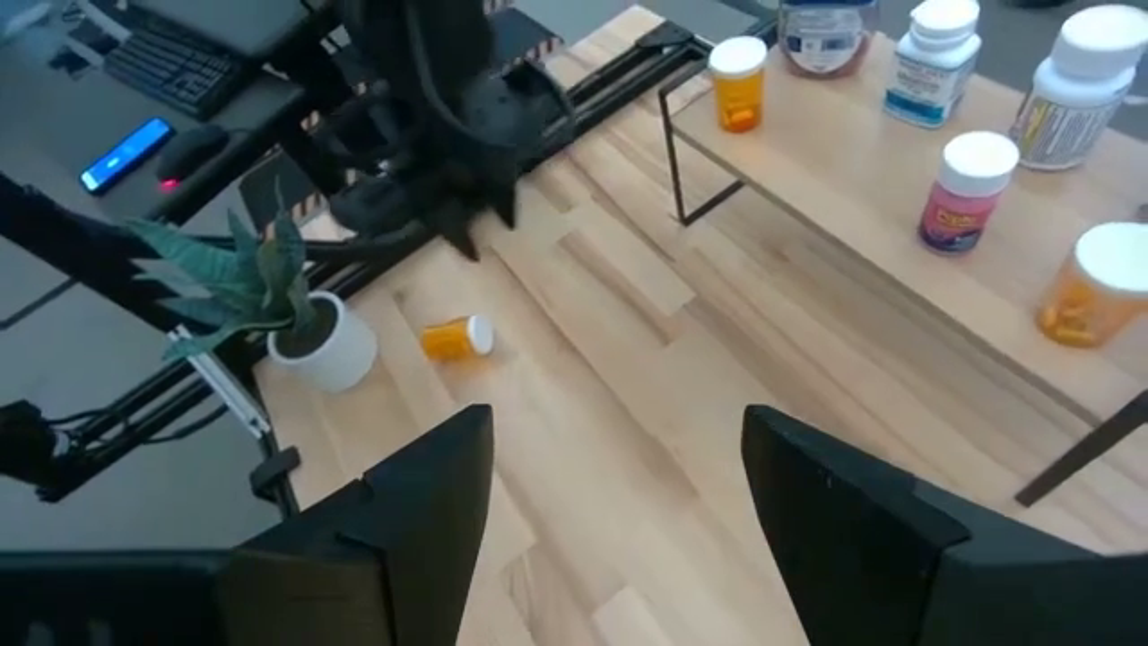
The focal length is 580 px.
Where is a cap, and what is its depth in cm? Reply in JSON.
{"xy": [739, 52], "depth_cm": 47.0}
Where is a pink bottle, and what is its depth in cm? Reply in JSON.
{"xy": [982, 155], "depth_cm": 34.4}
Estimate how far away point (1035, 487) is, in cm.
42.7
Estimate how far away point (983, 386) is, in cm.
49.1
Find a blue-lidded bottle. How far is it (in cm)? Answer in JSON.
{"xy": [818, 36], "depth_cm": 48.6}
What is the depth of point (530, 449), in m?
0.57
